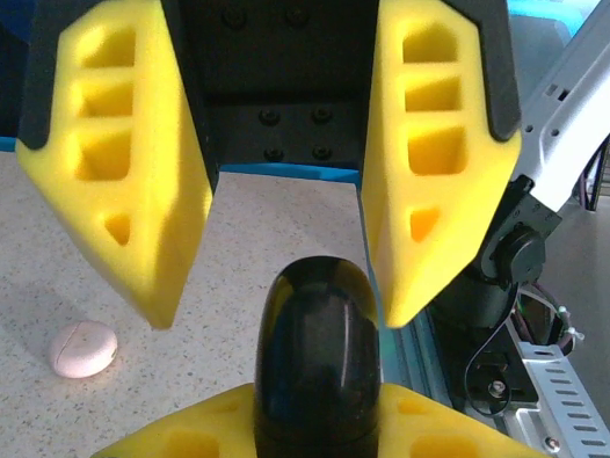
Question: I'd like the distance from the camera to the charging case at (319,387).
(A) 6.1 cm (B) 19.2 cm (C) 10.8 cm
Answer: (A) 6.1 cm

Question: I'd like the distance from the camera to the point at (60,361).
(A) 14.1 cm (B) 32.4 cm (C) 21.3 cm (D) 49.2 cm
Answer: (B) 32.4 cm

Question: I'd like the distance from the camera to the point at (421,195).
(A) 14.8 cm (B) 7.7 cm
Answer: (B) 7.7 cm

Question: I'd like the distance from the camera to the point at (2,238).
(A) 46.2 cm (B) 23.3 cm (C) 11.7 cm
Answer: (A) 46.2 cm

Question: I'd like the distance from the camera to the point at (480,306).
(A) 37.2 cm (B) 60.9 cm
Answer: (A) 37.2 cm

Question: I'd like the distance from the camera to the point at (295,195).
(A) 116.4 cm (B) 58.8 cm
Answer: (B) 58.8 cm

